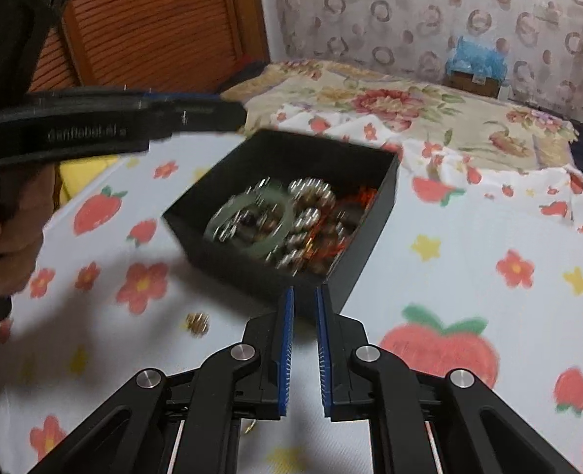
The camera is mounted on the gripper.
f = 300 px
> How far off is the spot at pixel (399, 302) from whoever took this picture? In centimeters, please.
The spot at pixel (399, 302) sits about 19.2 centimeters away.
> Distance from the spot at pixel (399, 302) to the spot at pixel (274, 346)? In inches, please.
Just about 5.2 inches.
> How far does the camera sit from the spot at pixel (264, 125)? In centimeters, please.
Maybe 92.4 centimeters.
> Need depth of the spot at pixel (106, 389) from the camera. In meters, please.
0.173 meters from the camera.
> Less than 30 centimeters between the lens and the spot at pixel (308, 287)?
Yep
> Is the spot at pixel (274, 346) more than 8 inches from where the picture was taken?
Nope
